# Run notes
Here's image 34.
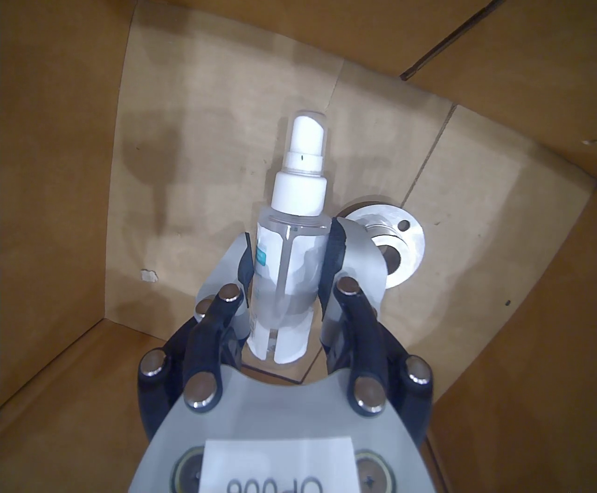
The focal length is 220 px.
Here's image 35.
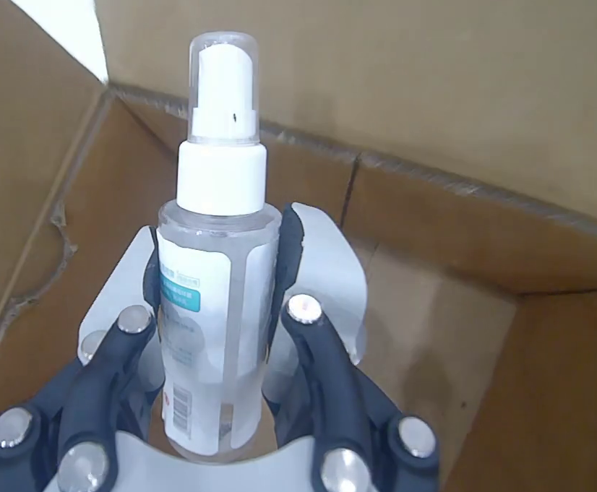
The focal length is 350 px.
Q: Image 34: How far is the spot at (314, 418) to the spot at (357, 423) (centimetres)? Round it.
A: Best guess: 1 cm.
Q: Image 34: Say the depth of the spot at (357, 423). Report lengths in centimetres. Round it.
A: Estimated at 6 cm.
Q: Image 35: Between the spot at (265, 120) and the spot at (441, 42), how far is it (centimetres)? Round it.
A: My estimate is 8 cm.
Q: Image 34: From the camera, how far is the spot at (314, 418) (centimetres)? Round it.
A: 6 cm, roughly.
